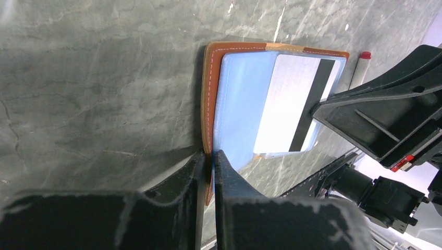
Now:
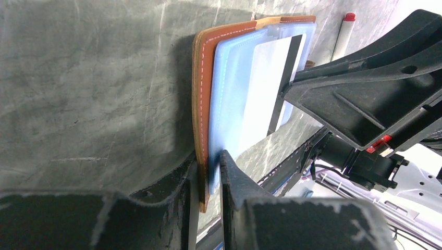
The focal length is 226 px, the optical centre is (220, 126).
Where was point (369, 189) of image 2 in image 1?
[387, 225]
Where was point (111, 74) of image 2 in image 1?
[155, 90]
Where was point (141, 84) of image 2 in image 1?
[175, 99]
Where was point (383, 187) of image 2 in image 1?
[402, 223]
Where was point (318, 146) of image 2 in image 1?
[333, 176]
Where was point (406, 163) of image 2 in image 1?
[426, 201]
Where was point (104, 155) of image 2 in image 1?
[139, 153]
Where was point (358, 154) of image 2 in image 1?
[376, 189]
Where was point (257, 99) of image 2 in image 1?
[270, 122]
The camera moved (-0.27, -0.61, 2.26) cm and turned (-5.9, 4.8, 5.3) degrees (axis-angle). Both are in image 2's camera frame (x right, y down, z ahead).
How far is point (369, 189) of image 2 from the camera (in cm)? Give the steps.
Match in image 1: (387, 225)
Lens distortion: small
Corrected for the turn = (387, 225) rotated by (5.9, -4.8, -5.3) degrees = (361, 180)
Disparity in y = 180 - 189 = -9 px, too small to triangulate
Estimated depth ~ 42.8 cm
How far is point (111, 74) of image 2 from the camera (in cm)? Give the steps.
Match in image 1: (155, 90)
Lens distortion: small
Corrected for the turn = (155, 90) rotated by (5.9, -4.8, -5.3) degrees = (128, 72)
Disparity in x = 128 - 111 = 17 px
Pixels from centre = 128 - 220 = -92 px
Depth = (focal length * move right - pixels from centre * move ahead) / disparity = (226 * (-0.27) - (-92) * 2.26) / 17 = (-61.02 - (-207.92)) / 17 = 146.9 / 17 = 8.6 cm
